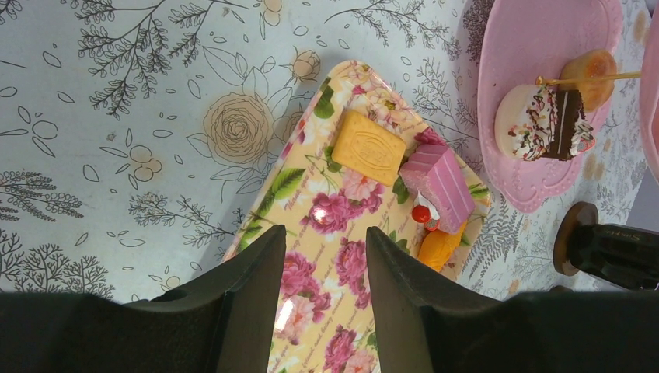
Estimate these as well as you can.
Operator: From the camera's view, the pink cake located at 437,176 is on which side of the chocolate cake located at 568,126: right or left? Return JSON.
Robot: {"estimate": "left"}
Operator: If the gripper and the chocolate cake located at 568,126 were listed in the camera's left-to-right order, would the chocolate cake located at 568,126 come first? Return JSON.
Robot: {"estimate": "no"}
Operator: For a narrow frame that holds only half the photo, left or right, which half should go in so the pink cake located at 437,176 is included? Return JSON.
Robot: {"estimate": "right"}
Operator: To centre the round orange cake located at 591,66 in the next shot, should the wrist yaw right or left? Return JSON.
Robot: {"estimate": "right"}
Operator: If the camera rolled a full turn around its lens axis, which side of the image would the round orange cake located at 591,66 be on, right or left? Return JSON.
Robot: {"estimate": "right"}
